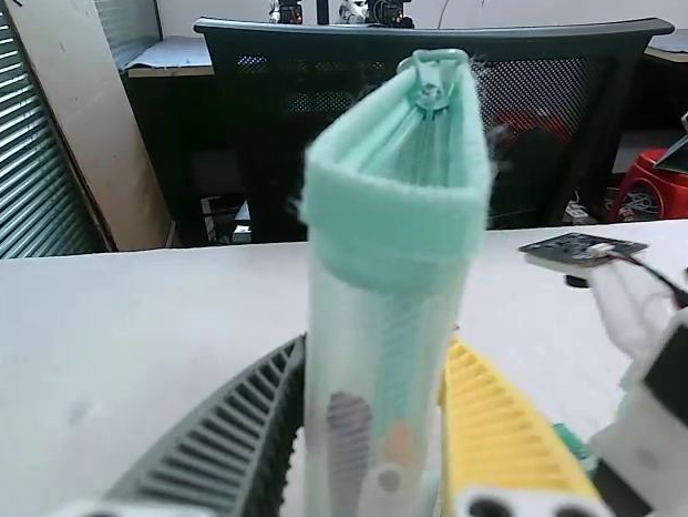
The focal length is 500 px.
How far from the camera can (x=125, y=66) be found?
124.1 centimetres

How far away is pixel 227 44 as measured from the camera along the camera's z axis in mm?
468

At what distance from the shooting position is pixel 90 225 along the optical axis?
930 mm

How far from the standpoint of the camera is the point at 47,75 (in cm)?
83.0

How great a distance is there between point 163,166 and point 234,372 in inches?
44.02

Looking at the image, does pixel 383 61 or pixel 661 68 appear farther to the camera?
pixel 661 68

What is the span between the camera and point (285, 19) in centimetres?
102.7

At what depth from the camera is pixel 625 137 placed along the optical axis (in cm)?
199.0

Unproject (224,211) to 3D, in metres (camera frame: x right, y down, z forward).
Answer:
(-0.388, -0.153, 1.619)

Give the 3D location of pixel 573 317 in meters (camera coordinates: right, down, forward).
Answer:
(0.175, 0.045, 0.384)

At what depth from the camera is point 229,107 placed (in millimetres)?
531

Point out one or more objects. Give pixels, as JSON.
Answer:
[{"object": "pouch", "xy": [391, 270]}]

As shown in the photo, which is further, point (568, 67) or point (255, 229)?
point (255, 229)

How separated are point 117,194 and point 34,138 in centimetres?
21.5

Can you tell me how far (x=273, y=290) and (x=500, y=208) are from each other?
36.3 cm

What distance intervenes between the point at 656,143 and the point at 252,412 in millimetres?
2320

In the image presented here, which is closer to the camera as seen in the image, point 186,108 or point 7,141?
point 7,141

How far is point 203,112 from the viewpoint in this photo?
142.3 cm
